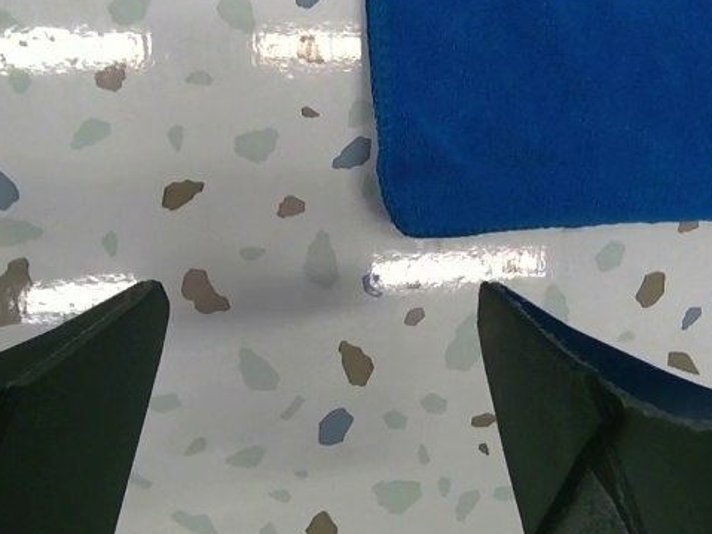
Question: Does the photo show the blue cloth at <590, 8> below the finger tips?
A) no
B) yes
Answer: A)

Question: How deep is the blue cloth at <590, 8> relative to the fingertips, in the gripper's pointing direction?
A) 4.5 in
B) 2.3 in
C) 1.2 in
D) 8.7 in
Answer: A)

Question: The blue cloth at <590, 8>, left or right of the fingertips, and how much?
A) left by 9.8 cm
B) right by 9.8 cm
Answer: B)

